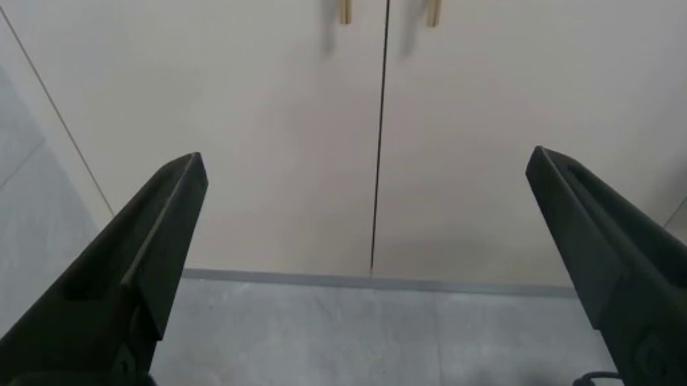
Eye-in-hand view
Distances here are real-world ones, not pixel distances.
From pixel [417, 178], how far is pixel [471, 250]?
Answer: They're about 17.2 centimetres apart.
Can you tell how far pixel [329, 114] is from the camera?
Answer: 49.0 centimetres from the camera.
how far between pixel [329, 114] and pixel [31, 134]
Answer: Just about 35.9 centimetres.
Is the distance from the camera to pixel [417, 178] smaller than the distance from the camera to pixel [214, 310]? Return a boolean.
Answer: True
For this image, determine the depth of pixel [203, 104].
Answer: Its depth is about 48.5 centimetres.
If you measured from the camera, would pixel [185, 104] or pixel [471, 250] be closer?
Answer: Going with pixel [185, 104].
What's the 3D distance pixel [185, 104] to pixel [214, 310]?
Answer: Straight line: 42.4 centimetres.
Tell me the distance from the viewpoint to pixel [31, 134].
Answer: I'd estimate 50.5 centimetres.
